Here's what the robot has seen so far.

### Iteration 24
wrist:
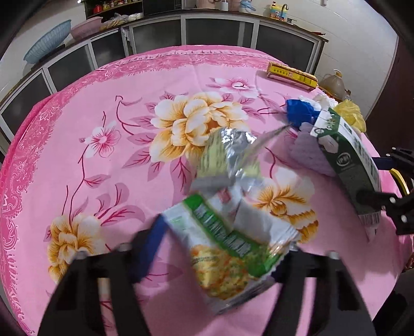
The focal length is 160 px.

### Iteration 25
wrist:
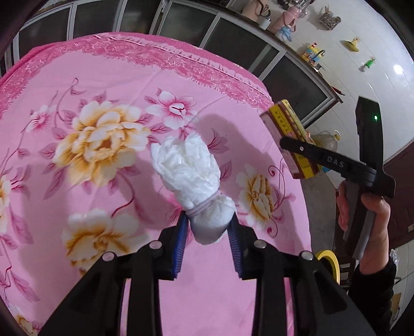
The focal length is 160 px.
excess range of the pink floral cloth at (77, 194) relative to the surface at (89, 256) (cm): 2.1
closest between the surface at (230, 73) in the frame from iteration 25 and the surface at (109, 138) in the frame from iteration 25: surface at (109, 138) in the frame from iteration 25
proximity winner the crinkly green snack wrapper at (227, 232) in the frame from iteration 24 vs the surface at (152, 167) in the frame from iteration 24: crinkly green snack wrapper at (227, 232) in the frame from iteration 24
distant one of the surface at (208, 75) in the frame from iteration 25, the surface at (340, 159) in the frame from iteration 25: surface at (208, 75) in the frame from iteration 25
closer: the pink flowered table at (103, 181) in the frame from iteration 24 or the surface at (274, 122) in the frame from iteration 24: pink flowered table at (103, 181) in the frame from iteration 24
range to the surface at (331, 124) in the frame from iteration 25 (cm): 127.7
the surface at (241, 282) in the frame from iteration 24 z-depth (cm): 6.7
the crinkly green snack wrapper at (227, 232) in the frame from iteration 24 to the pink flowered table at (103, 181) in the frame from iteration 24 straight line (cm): 13.5
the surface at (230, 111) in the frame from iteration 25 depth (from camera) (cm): 31.7
